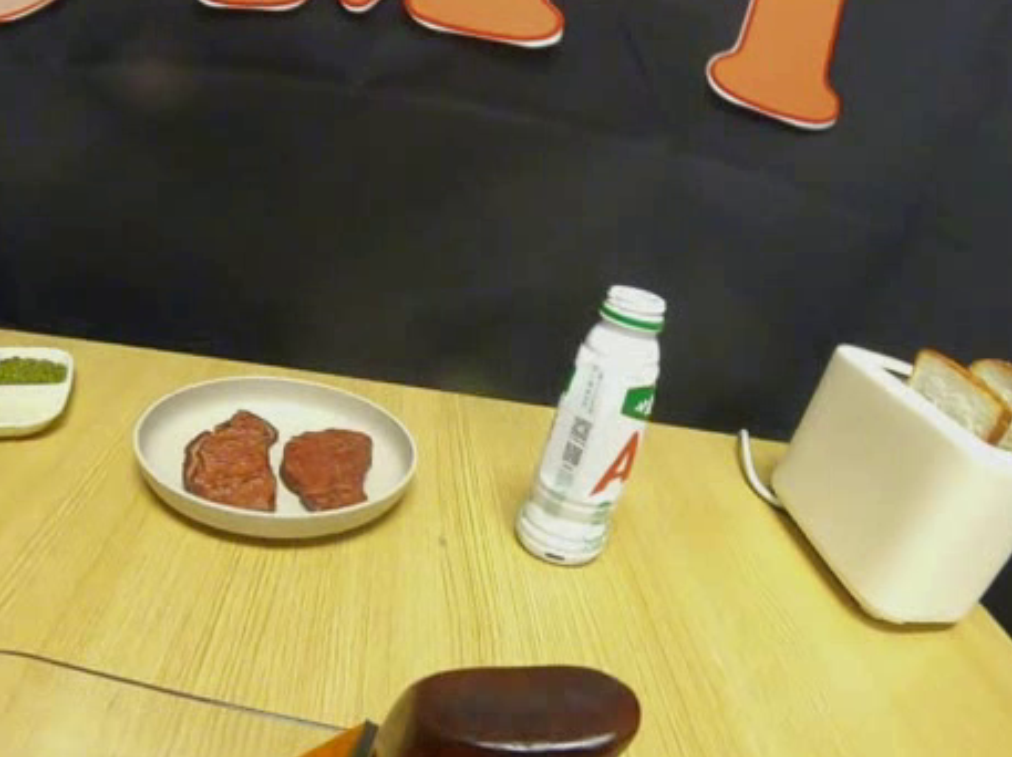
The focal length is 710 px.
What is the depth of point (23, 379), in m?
0.574
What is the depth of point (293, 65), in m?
0.605
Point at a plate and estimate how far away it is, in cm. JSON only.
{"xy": [311, 408], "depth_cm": 59.6}
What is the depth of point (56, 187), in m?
0.684
